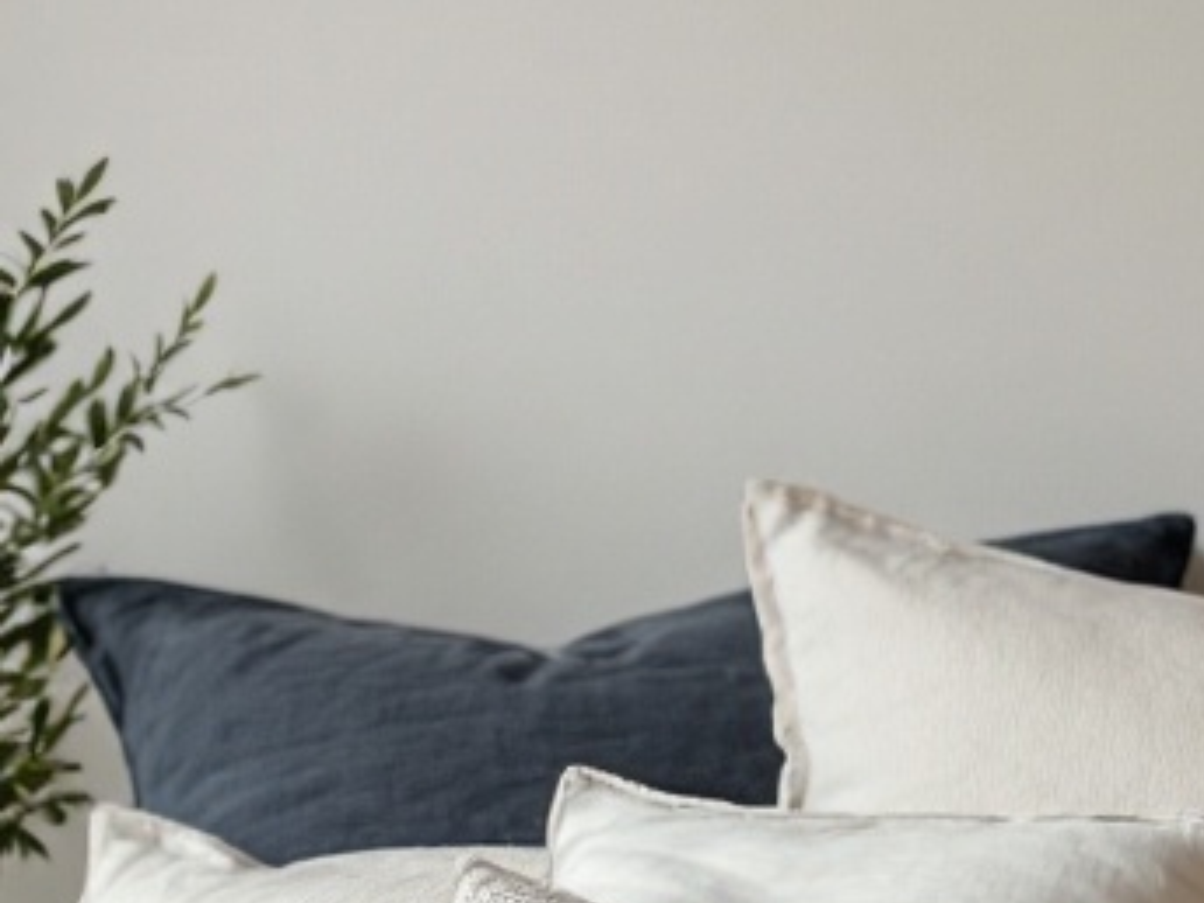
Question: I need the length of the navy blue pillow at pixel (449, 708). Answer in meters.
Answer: 0.637m.

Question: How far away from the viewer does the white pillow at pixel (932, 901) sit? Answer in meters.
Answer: 2.842m.

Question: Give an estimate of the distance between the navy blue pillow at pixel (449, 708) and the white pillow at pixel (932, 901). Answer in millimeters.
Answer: 482mm.

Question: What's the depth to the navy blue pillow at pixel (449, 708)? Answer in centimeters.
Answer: 319.9cm.

